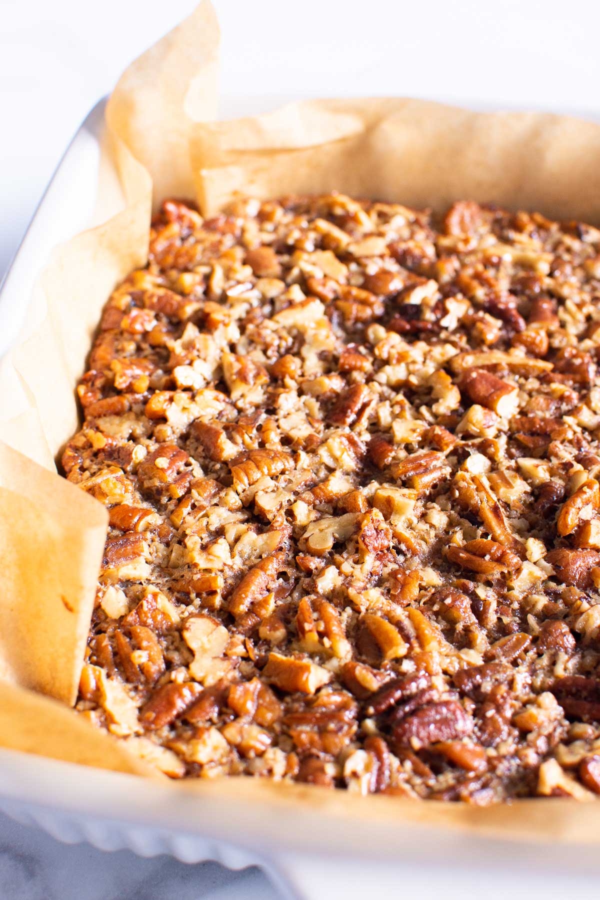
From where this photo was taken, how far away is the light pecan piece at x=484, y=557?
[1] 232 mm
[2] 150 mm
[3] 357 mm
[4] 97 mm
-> [3] 357 mm
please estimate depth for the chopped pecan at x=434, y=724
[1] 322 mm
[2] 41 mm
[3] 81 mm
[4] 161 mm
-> [1] 322 mm
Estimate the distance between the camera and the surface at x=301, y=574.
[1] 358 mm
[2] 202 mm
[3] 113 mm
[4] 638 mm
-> [1] 358 mm
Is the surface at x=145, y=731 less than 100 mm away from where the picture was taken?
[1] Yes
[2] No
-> [2] No
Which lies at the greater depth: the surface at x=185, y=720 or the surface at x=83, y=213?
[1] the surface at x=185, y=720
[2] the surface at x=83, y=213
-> [2] the surface at x=83, y=213
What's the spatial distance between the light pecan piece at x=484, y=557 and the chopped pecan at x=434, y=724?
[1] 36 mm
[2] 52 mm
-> [2] 52 mm
